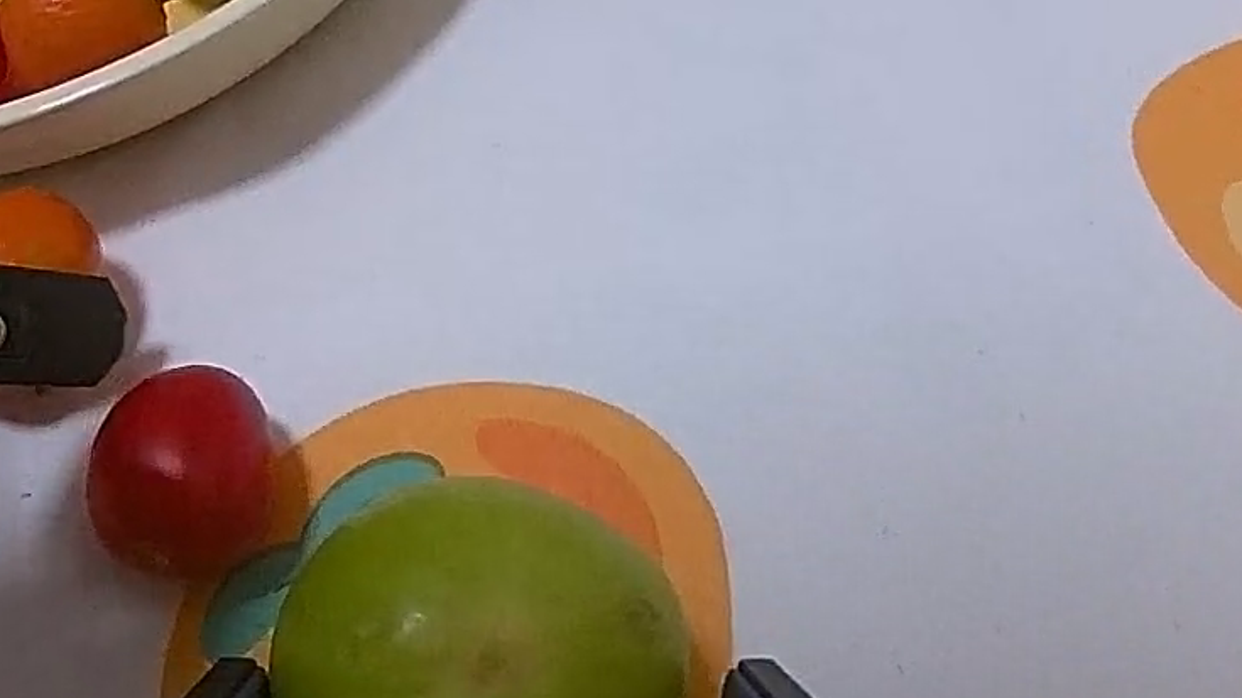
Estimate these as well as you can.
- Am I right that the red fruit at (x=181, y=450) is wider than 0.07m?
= no
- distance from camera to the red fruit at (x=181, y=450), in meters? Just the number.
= 0.19
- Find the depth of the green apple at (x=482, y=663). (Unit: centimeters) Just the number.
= 13
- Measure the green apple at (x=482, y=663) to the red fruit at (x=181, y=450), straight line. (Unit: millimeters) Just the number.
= 77
